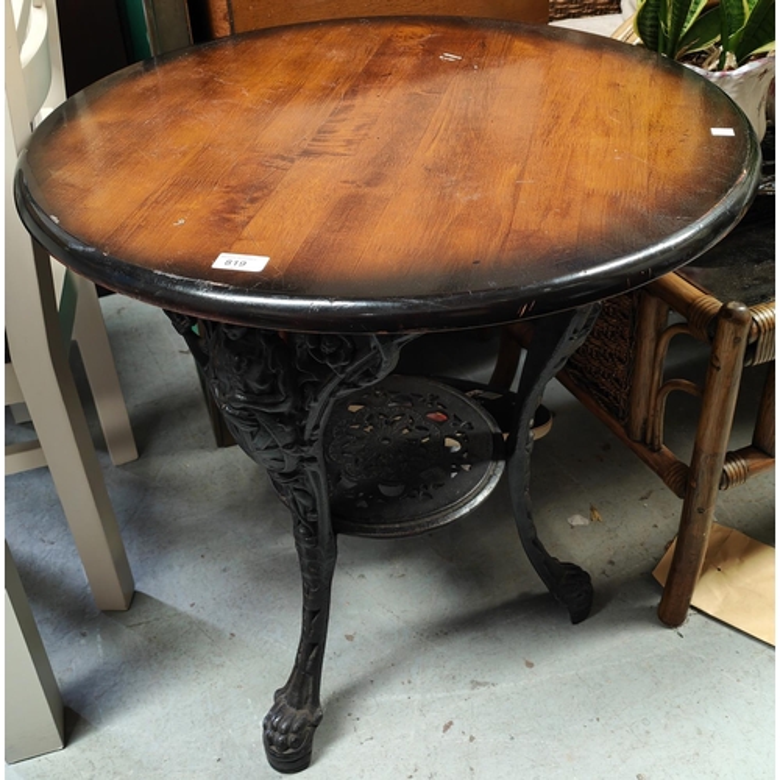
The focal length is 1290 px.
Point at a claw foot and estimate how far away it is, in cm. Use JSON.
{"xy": [289, 735], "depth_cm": 157.8}
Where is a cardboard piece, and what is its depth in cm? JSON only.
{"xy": [733, 582], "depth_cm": 179.4}
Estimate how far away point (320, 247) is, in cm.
125.7
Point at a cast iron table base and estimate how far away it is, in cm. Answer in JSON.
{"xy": [300, 464], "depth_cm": 143.9}
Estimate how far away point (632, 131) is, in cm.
142.8
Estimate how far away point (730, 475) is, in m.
1.686
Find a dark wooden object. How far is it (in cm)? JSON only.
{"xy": [382, 230], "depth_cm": 127.7}
